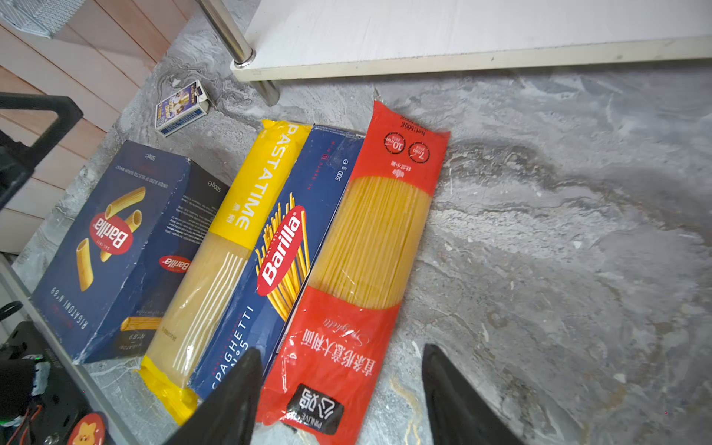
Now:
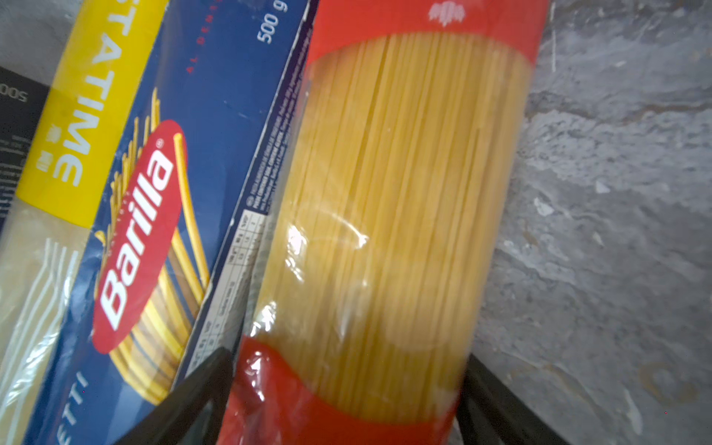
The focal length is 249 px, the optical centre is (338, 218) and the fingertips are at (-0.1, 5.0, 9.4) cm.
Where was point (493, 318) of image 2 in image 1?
[428, 294]
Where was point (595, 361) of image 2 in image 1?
[470, 311]
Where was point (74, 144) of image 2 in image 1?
[247, 212]
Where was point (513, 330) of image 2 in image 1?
[437, 299]
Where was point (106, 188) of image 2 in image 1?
[261, 231]
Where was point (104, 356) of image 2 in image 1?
[263, 297]
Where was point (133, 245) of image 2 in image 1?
[280, 252]
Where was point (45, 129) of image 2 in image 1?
[231, 204]
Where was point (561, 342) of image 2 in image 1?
[456, 303]
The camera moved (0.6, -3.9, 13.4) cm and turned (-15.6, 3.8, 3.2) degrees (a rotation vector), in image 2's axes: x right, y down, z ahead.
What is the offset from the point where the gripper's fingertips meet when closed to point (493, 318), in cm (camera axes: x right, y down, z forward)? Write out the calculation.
Match in image 1: (428, 294)
Lens distortion: small
With the camera's turn undone = (428, 294) rotated by (15.6, -3.8, -3.2) degrees = (408, 219)
Disparity in y = 219 − 318 = -99 px
Pixels from centre = 219 − 218 = 1 px
Depth = (focal length × move down − pixels from centre × move ahead) ÷ disparity = (249 × (-3.9) − 1 × 13.4) ÷ (-99) = (-971.1 − 13.4) ÷ (-99) = -984.5 ÷ (-99) = 9.9 cm
Right of the camera ≈ 6.2 cm
Down from the camera ≈ 3.8 cm
From the fingertips = (right, down, depth) − fingertips = (6.2, 3.8, 9.9) − (-0.1, 5.0, 9.4) = (6.3, -1.2, 0.5) cm
Between the fingers? no
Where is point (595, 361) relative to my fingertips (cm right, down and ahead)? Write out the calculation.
Match in image 1: (470, 311)
Lens distortion: small
With the camera's turn undone = (470, 311) rotated by (15.6, -3.8, -3.2) degrees = (446, 231)
Disparity in x = 446 − 595 = -149 px
Pixels from centre = 446 − 338 = 108 px
Depth = (focal length × move right − pixels from centre × move ahead) ÷ disparity = (249 × 0.6 − 108 × 13.4) ÷ (-149) = (149.4 − 1447.2) ÷ (-149) = -1297.8 ÷ (-149) = 8.7 cm
Right of the camera ≈ 9.0 cm
Down from the camera ≈ 4.7 cm
From the fingertips = (right, down, depth) − fingertips = (9.0, 4.7, 8.7) − (-0.1, 5.0, 9.4) = (9.1, -0.3, -0.7) cm
Between the fingers? no
